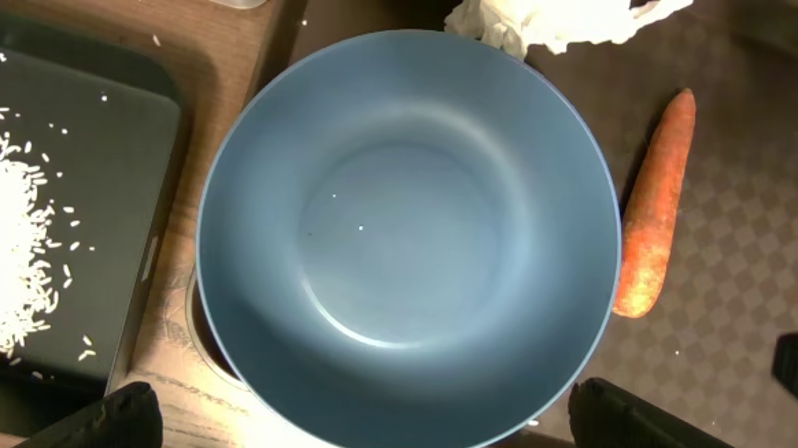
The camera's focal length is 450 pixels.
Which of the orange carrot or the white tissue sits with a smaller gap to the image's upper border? the white tissue
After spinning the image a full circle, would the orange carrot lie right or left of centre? right
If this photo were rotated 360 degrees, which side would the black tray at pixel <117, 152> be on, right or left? left
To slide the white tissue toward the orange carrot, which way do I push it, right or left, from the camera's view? right
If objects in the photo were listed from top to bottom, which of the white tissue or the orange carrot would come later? the orange carrot
